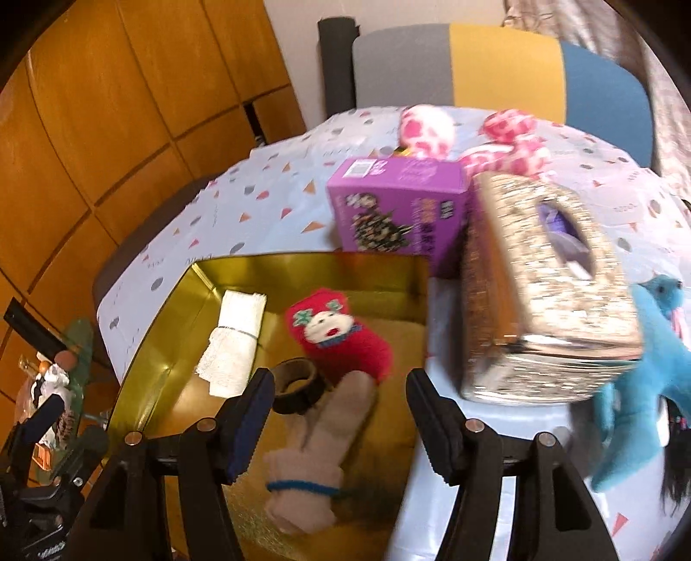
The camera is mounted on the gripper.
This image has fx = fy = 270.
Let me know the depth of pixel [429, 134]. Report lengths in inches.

Depth: 9.5 in.

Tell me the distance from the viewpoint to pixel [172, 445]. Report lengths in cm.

6.5 cm from the camera.

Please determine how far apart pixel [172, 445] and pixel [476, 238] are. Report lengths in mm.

~205 mm

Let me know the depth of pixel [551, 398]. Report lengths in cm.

Around 13.0 cm.

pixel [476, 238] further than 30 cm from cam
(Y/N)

N.

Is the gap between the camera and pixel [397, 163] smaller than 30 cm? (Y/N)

Y.

